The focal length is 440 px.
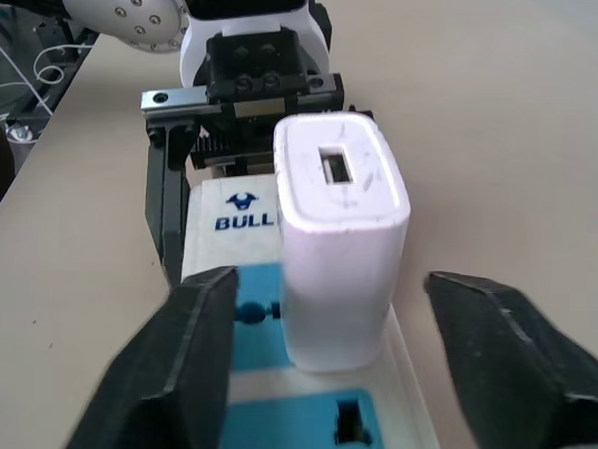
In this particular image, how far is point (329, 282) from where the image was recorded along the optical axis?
0.09 meters

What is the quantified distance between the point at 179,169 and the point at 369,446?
0.12 metres

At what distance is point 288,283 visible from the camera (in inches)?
3.74

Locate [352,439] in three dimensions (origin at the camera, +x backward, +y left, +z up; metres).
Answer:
(-0.102, -0.013, -0.051)

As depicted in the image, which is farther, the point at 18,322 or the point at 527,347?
the point at 18,322

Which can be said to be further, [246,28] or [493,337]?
[246,28]

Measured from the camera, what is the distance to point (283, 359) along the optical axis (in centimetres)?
10.9

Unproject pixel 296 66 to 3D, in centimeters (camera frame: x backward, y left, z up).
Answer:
(-17.3, 0.1, 6.2)

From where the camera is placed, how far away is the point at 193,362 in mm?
64

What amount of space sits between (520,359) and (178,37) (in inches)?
9.77

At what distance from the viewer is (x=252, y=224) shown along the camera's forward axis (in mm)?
143

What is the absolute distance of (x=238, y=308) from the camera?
118mm

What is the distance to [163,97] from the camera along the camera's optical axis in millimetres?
172

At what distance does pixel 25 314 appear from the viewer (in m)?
0.18

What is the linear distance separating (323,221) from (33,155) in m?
0.26

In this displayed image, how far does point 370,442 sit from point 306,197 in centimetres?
5.8

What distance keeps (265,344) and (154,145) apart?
0.10 metres

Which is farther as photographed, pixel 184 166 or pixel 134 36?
pixel 134 36

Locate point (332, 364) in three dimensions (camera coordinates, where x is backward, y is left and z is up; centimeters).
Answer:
(-10.5, -0.8, -3.4)

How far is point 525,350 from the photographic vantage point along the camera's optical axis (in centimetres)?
6.6

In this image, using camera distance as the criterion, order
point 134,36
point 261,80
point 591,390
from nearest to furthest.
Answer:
point 591,390, point 261,80, point 134,36

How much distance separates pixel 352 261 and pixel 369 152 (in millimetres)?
29

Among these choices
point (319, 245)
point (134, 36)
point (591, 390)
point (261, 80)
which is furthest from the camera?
point (134, 36)
